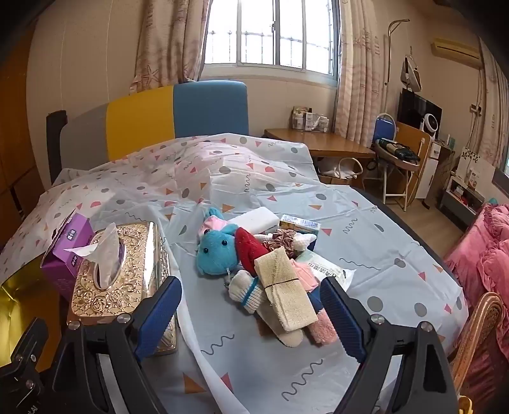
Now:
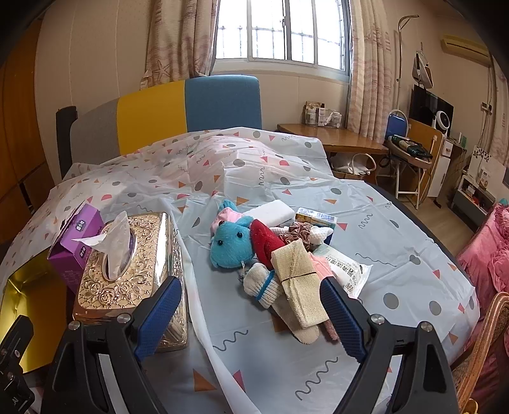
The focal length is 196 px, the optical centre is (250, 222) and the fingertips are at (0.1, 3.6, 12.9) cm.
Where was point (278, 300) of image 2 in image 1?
[263, 305]
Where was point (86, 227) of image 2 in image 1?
[77, 236]
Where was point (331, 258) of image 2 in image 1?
[314, 264]
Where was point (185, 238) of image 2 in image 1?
[172, 245]
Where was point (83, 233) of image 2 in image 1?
[74, 243]
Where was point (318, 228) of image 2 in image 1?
[302, 234]
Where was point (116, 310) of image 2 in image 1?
[108, 317]
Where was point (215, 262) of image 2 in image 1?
[201, 269]
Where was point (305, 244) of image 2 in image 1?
[288, 251]
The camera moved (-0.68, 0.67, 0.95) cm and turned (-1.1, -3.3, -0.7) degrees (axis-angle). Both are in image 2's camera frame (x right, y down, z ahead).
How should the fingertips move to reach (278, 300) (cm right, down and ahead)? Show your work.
In image 1: (263, 305)
Lens distortion: small
Without the rotation = (263, 305) rotated by (1.1, 3.3, 0.7) degrees = (273, 301)
Shift in x = 273 - 278 = -5 px, too small to triangulate
Depth by eye ≈ 23.6 cm
Right of the camera ≈ 3.7 cm
Down from the camera ≈ 10.0 cm
From the fingertips = (right, down, depth) - fingertips = (3.7, 10.0, 23.6) - (0.1, 3.6, 12.9) = (3.6, 6.4, 10.7) cm
Between the fingers? no
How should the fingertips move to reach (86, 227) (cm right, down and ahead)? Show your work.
In image 1: (77, 236)
Lens distortion: too large to triangulate
Depth by eye ≈ 20.7 cm
Right of the camera ≈ -23.4 cm
Down from the camera ≈ 0.8 cm
From the fingertips = (right, down, depth) - fingertips = (-23.4, 0.8, 20.7) - (0.1, 3.6, 12.9) = (-23.5, -2.8, 7.8) cm
Between the fingers? no
